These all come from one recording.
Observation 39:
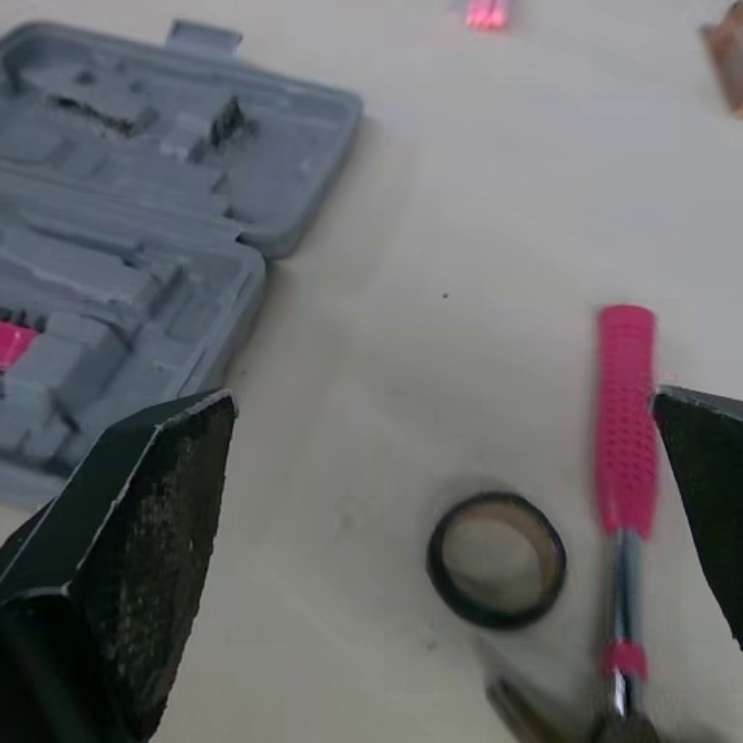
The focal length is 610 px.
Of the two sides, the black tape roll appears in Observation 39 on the right.
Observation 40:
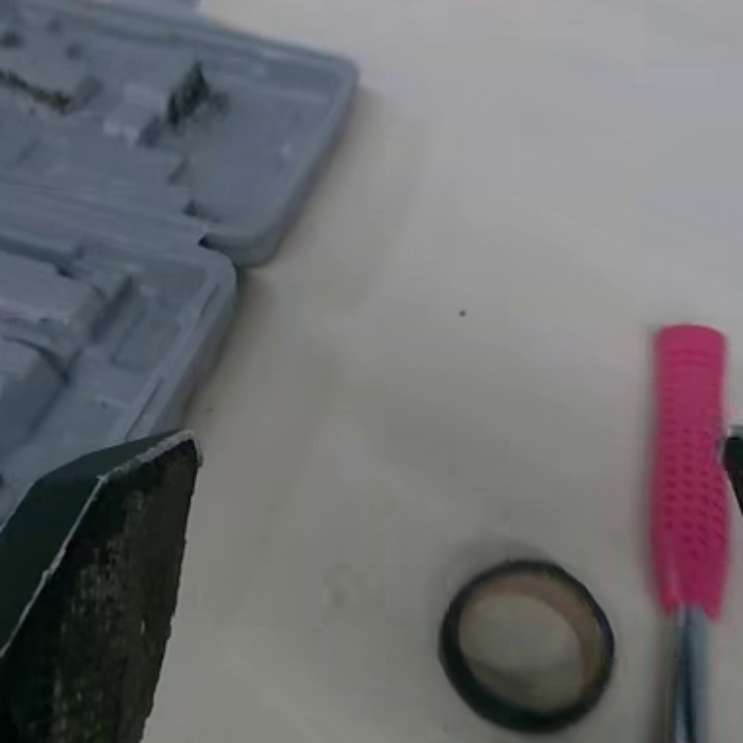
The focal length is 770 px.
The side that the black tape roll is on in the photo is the right.
